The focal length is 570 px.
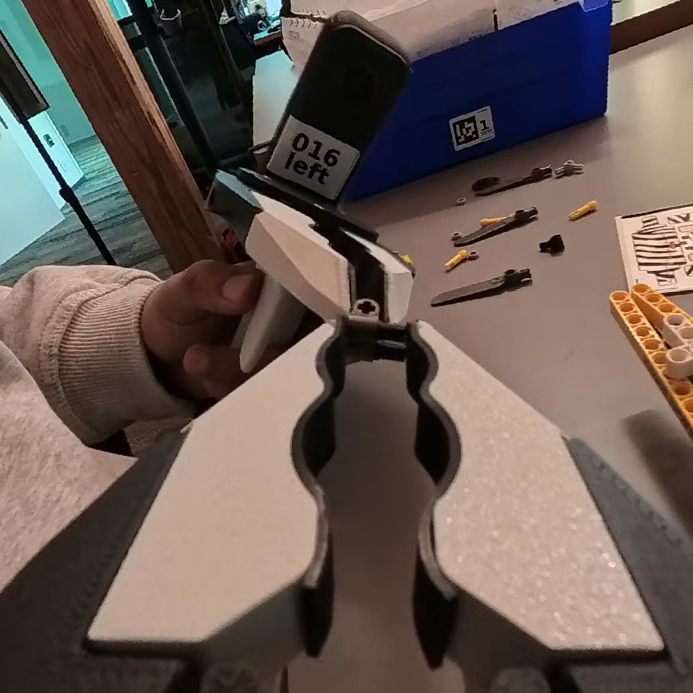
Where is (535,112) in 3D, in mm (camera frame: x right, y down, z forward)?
(182, -220, 539)

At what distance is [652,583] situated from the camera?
6.7cm

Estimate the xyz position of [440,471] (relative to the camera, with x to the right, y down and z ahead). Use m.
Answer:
(0.018, 0.024, 0.104)

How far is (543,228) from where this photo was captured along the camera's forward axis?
39.2 cm

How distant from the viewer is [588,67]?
0.518 meters

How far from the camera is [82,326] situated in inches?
11.93

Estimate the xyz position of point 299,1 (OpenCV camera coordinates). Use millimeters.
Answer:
(-41, -327, 563)

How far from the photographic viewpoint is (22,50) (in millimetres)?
4654

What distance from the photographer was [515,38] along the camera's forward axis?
0.499 metres

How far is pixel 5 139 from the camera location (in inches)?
171.14

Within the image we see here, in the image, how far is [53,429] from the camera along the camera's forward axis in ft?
0.779

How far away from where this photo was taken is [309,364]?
11.3cm
